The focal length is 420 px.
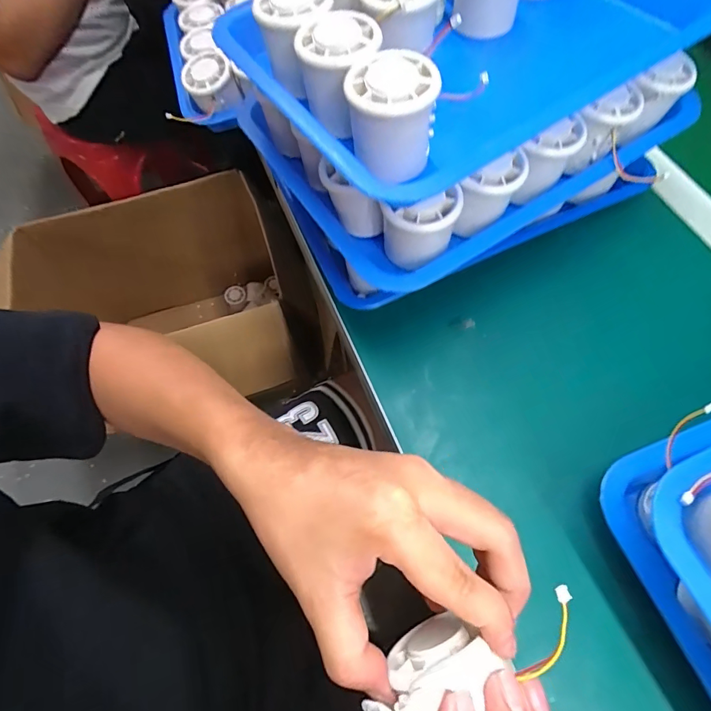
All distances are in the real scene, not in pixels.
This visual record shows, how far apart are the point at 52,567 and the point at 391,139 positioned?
0.366 metres

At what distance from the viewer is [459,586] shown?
6.74 inches

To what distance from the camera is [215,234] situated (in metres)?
1.064

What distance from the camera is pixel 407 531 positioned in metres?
0.171

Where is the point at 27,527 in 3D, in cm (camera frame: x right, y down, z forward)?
(-22.2, 11.7, 28.8)

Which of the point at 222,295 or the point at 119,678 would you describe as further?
the point at 222,295

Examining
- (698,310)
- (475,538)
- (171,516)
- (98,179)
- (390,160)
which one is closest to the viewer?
(475,538)

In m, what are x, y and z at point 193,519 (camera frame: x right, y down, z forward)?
(-0.158, 0.160, 0.414)

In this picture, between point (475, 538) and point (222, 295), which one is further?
point (222, 295)

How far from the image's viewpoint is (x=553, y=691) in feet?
0.898

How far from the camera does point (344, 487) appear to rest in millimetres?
185

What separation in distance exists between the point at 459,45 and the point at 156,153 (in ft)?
3.360

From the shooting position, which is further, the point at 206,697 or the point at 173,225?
the point at 173,225

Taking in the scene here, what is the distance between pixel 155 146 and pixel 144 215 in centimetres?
20.8

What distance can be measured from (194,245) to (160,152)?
0.857ft

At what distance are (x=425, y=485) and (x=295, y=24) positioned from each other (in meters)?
0.309

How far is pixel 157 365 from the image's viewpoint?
28.8 centimetres

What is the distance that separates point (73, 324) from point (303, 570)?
247 millimetres

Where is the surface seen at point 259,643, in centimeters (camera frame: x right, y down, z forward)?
(-7.6, 22.8, 33.6)

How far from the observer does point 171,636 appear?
32.0 cm

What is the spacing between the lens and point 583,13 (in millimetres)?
361

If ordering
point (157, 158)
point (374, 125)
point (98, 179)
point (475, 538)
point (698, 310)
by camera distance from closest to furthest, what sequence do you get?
point (475, 538), point (374, 125), point (698, 310), point (98, 179), point (157, 158)

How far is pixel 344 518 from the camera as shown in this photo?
177 mm
